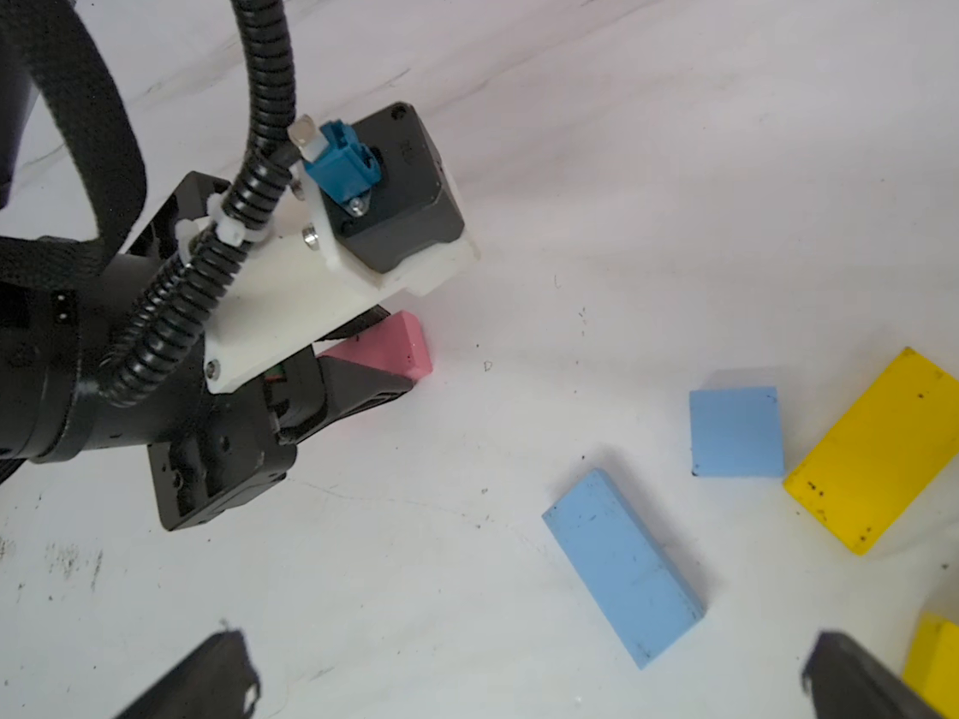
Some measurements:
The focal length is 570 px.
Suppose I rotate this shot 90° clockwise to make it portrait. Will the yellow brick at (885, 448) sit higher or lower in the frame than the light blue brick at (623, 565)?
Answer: lower
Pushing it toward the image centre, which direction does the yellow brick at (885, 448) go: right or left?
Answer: left
